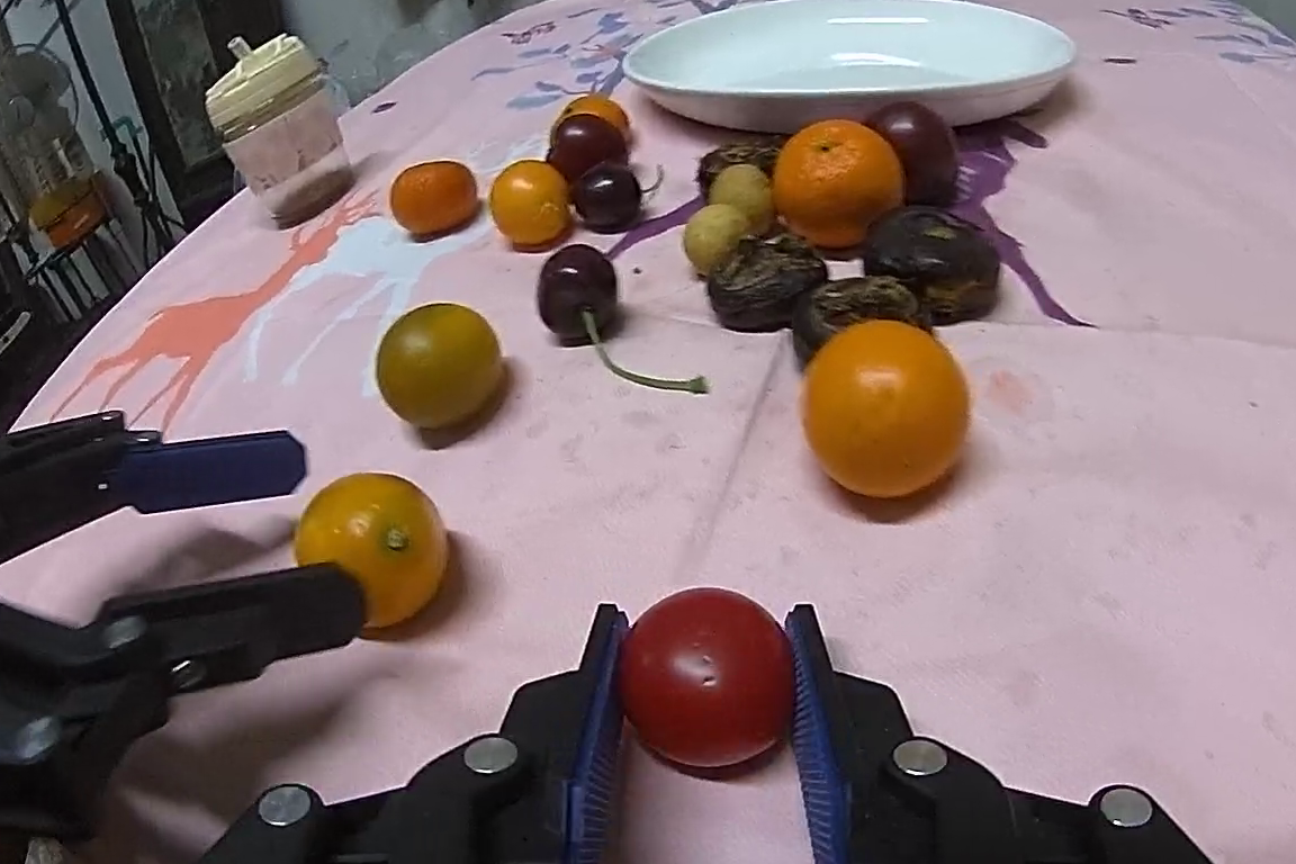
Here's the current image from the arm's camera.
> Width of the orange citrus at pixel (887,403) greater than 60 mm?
no
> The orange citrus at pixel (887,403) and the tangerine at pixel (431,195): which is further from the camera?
the tangerine
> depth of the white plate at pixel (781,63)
38.9 cm
